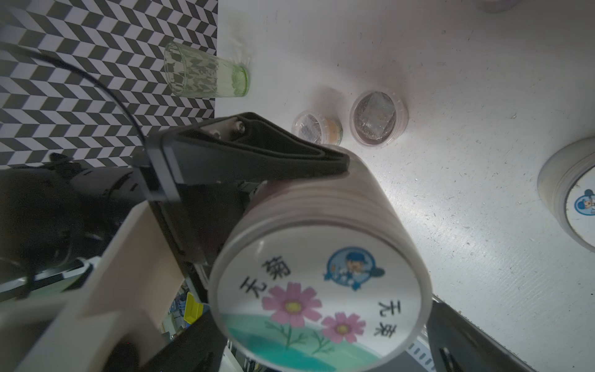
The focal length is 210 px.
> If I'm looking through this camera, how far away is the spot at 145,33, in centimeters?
43.1 cm
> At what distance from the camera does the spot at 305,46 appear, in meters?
0.352 m
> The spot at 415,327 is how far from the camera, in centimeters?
7.5 cm
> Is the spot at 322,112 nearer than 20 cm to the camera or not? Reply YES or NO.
NO
